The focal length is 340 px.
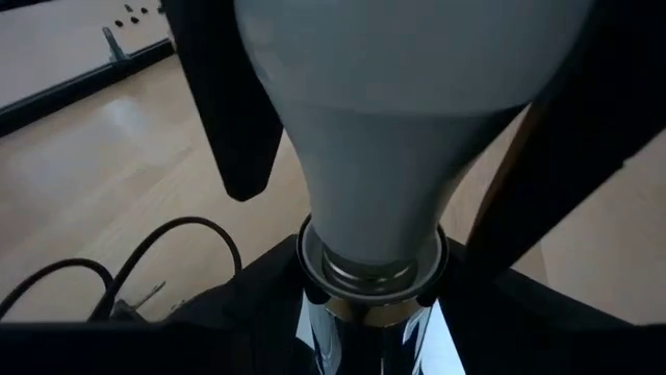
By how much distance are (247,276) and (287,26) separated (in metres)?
0.052

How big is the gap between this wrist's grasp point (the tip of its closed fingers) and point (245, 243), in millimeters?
116

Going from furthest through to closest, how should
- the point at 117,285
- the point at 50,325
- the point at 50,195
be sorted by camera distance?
the point at 50,195, the point at 117,285, the point at 50,325

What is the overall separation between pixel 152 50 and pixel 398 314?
0.550 m

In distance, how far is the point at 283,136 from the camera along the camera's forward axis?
301mm

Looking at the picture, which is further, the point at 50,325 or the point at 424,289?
the point at 424,289

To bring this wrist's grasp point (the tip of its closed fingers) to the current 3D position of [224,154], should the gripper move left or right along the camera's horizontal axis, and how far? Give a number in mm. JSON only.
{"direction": "left", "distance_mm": 36}

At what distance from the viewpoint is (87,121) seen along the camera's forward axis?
0.357 m

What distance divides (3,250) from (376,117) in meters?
0.278

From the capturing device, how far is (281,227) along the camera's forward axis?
8.39 inches

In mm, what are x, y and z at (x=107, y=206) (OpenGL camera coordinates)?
(-165, -12, -242)

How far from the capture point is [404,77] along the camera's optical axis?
4.7cm

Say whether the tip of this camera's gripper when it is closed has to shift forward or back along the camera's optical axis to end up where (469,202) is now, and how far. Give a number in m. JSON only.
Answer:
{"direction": "forward", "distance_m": 0.108}

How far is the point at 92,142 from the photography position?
320mm

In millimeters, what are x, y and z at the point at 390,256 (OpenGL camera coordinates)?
(13, -15, -78)

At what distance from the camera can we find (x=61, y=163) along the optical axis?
0.961ft

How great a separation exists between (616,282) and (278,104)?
0.195 meters

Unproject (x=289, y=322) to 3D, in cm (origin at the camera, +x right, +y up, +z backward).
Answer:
(-1.2, -3.4, -8.6)

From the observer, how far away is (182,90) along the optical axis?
0.406 meters

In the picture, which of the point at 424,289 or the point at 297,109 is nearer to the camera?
the point at 297,109

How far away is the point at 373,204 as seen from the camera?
0.065 m

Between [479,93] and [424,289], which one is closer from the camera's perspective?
[479,93]

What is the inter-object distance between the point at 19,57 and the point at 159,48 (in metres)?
0.239

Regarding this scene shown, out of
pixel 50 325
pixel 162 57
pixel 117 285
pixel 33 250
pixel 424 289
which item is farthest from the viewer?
pixel 162 57

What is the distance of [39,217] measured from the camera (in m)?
0.238

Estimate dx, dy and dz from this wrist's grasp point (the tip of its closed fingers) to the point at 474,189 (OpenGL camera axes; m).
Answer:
(0.084, 0.020, -0.118)

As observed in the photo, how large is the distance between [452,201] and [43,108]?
444 mm
